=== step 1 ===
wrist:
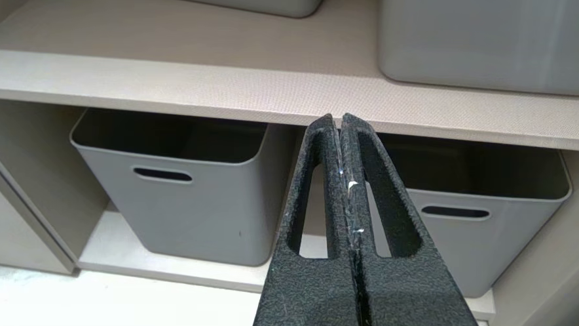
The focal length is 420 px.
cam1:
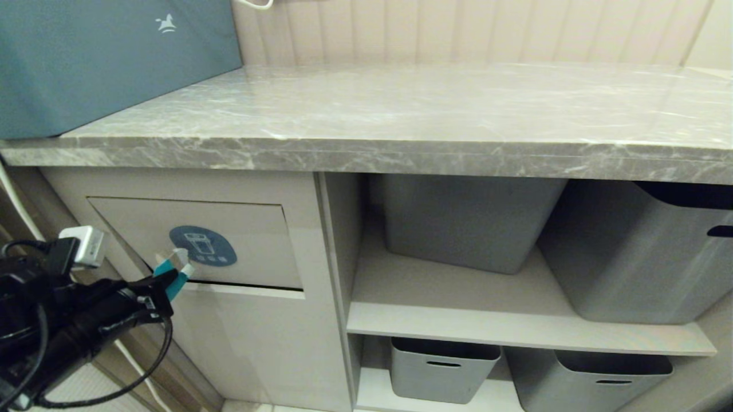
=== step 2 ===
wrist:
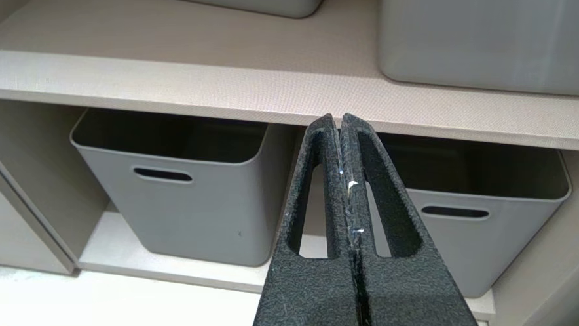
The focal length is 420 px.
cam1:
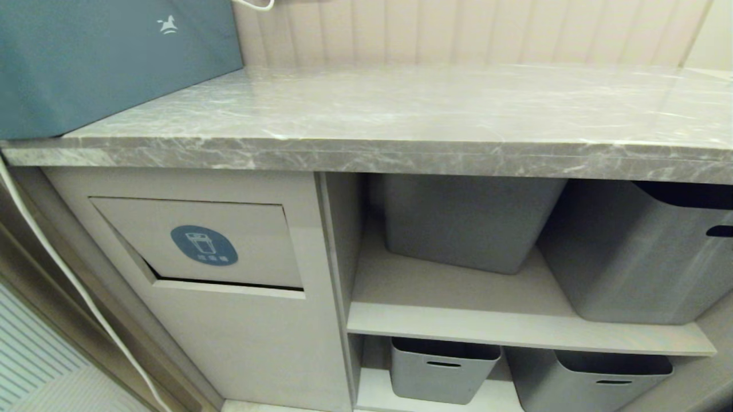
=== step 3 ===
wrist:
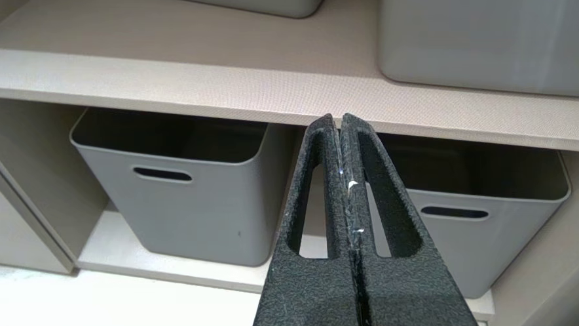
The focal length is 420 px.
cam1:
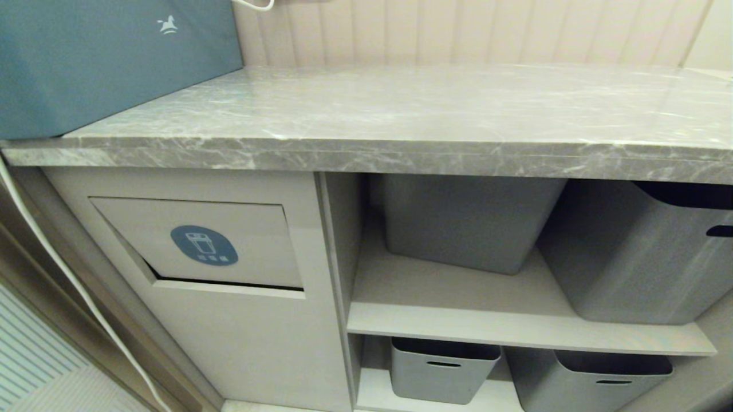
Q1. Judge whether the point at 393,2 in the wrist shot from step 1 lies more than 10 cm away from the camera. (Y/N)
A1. Y

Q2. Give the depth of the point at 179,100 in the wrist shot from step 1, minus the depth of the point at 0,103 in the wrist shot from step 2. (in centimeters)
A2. -10.5

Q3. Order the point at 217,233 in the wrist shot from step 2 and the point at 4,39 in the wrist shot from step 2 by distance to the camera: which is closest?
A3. point at 4,39 in the wrist shot from step 2

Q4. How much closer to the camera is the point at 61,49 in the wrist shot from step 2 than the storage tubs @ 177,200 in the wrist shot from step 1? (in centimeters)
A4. 10.5

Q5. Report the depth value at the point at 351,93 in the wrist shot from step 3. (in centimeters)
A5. 42.1

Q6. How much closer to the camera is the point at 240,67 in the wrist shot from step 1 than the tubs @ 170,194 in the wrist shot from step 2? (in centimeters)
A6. 12.4

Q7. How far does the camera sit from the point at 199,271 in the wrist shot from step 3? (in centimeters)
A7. 73.5

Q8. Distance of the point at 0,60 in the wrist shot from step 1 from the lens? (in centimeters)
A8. 46.9

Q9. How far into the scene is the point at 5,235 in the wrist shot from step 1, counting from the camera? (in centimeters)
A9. 66.1

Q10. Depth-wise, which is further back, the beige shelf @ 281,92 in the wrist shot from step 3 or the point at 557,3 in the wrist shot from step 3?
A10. beige shelf @ 281,92 in the wrist shot from step 3

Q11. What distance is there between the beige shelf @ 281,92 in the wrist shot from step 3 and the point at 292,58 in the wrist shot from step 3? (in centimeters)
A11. 5.9

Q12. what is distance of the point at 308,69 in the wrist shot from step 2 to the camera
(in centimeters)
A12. 44.7

